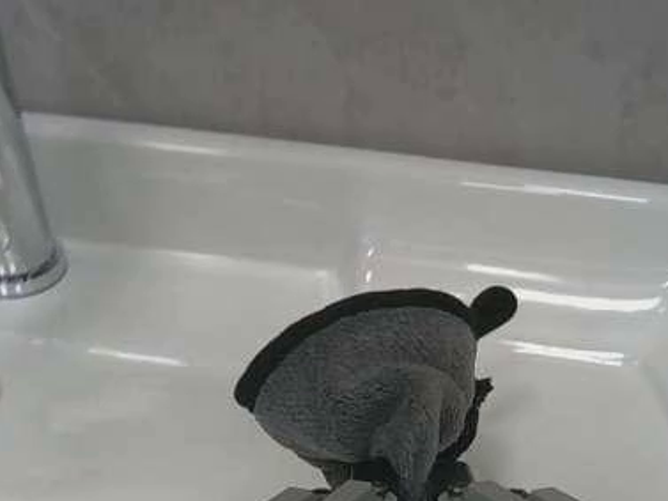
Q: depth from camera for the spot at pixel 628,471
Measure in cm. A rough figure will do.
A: 30 cm
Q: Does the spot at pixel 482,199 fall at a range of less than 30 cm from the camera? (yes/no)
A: No
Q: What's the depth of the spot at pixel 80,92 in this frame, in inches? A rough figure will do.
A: 16 in
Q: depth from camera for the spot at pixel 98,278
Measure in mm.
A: 397 mm
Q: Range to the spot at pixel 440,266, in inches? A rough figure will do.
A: 15 in
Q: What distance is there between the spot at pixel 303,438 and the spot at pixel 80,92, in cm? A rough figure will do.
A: 30 cm
